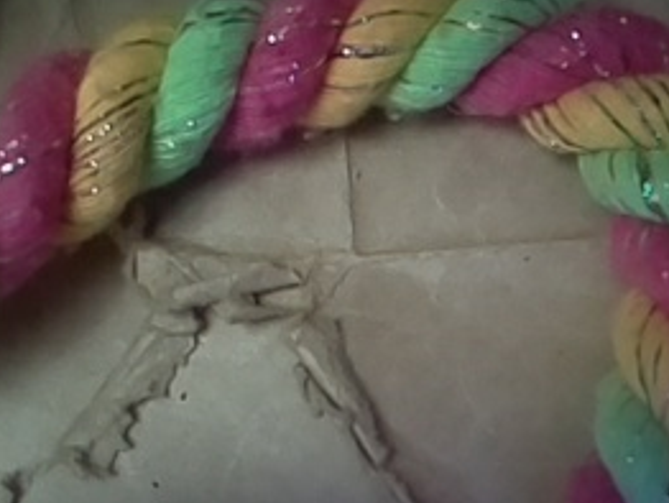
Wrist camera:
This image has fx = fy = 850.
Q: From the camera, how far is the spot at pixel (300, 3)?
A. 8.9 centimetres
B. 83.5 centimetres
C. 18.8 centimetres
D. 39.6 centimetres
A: A
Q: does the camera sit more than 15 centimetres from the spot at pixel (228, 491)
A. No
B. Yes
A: A
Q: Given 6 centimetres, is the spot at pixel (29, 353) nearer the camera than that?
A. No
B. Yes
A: A
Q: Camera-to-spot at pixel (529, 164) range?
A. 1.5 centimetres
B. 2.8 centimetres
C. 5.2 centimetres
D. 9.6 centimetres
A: D
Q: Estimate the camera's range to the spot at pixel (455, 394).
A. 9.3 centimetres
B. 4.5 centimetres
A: A
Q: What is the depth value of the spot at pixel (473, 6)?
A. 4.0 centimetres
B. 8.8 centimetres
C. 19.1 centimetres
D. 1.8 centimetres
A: B
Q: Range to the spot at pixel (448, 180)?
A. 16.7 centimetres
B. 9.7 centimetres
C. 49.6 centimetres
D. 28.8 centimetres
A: B
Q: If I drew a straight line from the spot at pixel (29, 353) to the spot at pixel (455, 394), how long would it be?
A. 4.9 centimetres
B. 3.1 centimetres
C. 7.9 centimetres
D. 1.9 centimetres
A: A
